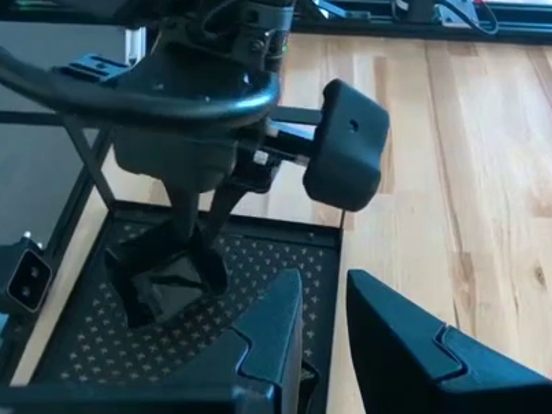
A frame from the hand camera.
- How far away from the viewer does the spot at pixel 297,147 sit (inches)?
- Maybe 9.4 inches.
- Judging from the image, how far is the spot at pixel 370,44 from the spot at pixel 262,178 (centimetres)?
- They're about 45.3 centimetres apart.
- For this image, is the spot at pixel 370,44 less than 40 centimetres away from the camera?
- no
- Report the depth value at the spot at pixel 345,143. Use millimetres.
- Around 227 millimetres.
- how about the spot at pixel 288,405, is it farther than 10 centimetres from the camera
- no
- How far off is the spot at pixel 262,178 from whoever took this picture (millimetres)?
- The camera is 248 millimetres from the spot at pixel 262,178.
